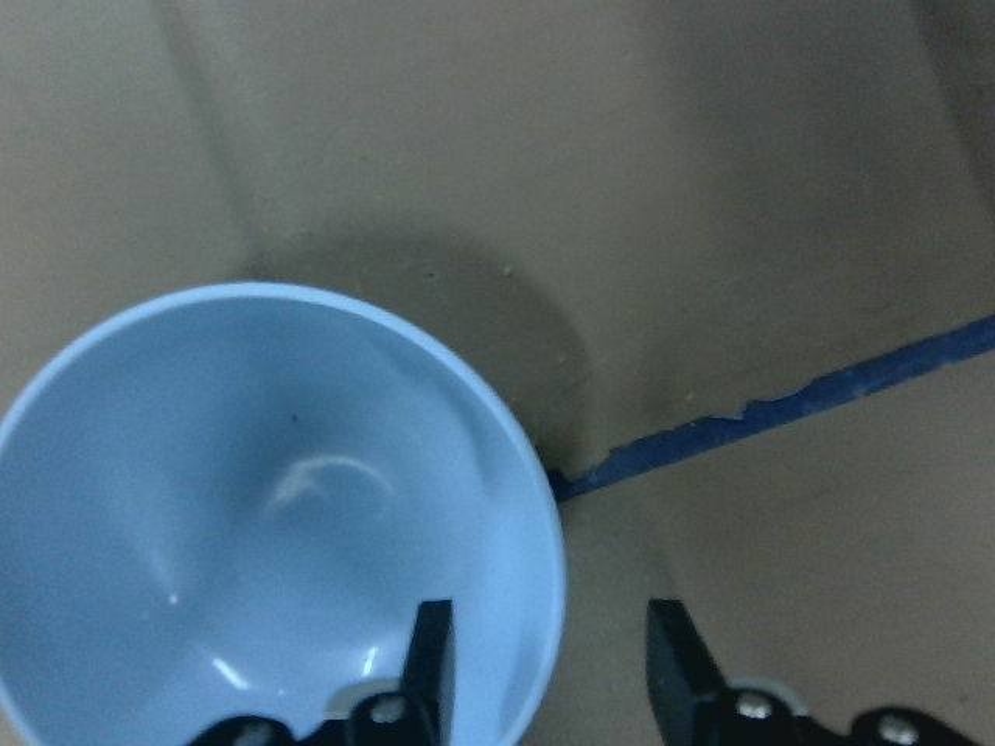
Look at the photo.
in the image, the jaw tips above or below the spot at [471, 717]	Above
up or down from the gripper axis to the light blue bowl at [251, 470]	Up
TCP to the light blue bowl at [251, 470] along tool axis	4.8cm
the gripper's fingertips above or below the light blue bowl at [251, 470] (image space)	Below
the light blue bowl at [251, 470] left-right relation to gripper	Left
